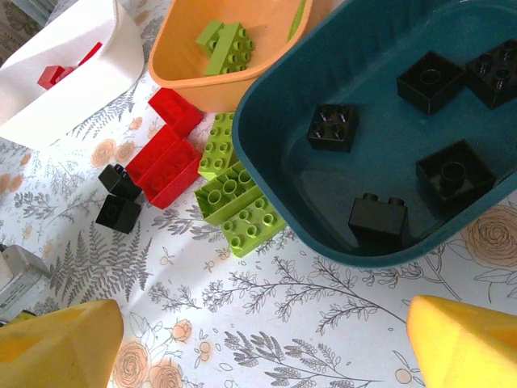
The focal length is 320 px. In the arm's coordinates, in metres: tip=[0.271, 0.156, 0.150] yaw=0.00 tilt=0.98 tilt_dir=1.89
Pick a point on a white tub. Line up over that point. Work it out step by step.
White tub: pixel (81, 88)
Where the gripper would land: (352, 332)
Error right in the image ~ -0.277 m
Error up in the image ~ 0.282 m
Image right, in the arm's axes = (cos(yaw), sin(yaw)) = (cos(0.00), sin(0.00)) = (1.000, 0.000)
Image up, in the arm's axes = (-sin(yaw), cos(yaw)) = (0.000, 1.000)
Move = error right * image right + error up * image up = -0.277 * (1.000, 0.000) + 0.282 * (0.000, 1.000) = (-0.277, 0.282) m
Target = tip + move = (0.271, 0.156) + (-0.277, 0.282) = (-0.006, 0.438) m
Distance to move = sqrt((-0.277)**2 + 0.282**2) = 0.395 m
Already lined up (within 0.02 m)? 0.395 >= 0.02, so no
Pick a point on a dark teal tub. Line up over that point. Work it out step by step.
Dark teal tub: pixel (266, 153)
Where the gripper would land: (352, 332)
Error right in the image ~ -0.043 m
Error up in the image ~ 0.130 m
Image right, in the arm's axes = (cos(yaw), sin(yaw)) = (cos(0.00), sin(0.00)) = (1.000, 0.000)
Image up, in the arm's axes = (-sin(yaw), cos(yaw)) = (0.000, 1.000)
Move = error right * image right + error up * image up = -0.043 * (1.000, 0.000) + 0.130 * (0.000, 1.000) = (-0.043, 0.130) m
Target = tip + move = (0.271, 0.156) + (-0.043, 0.130) = (0.228, 0.286) m
Distance to move = sqrt((-0.043)**2 + 0.130**2) = 0.137 m
Already lined up (within 0.02 m)? 0.137 >= 0.02, so no
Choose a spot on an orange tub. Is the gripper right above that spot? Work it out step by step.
Orange tub: pixel (187, 73)
Where the gripper would land: (352, 332)
Error right in the image ~ -0.133 m
Error up in the image ~ 0.261 m
Image right, in the arm's axes = (cos(yaw), sin(yaw)) = (cos(0.00), sin(0.00)) = (1.000, 0.000)
Image up, in the arm's axes = (-sin(yaw), cos(yaw)) = (0.000, 1.000)
Move = error right * image right + error up * image up = -0.133 * (1.000, 0.000) + 0.261 * (0.000, 1.000) = (-0.133, 0.261) m
Target = tip + move = (0.271, 0.156) + (-0.133, 0.261) = (0.138, 0.417) m
Distance to move = sqrt((-0.133)**2 + 0.261**2) = 0.293 m
Lined up (within 0.02 m)? 0.293 >= 0.02, so no
